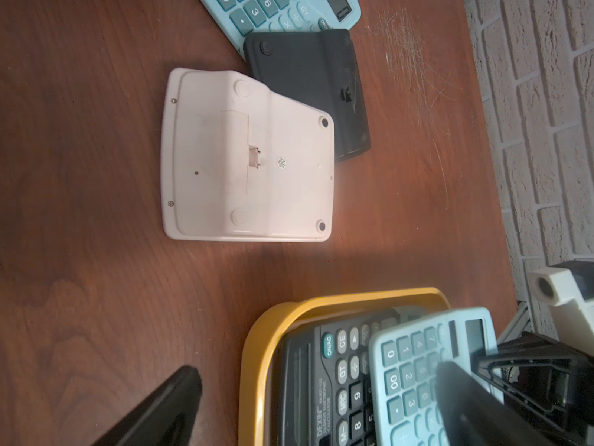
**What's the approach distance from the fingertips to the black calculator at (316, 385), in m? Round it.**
The black calculator at (316, 385) is 0.05 m ahead.

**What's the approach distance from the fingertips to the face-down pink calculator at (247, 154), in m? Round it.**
The face-down pink calculator at (247, 154) is 0.13 m ahead.

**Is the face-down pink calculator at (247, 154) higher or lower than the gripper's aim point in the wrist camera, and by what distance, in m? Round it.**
The face-down pink calculator at (247, 154) is 0.05 m up.

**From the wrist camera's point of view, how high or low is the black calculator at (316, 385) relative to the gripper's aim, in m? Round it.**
About 0.09 m down.

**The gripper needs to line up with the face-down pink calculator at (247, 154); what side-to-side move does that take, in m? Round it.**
Around 0.05 m left.

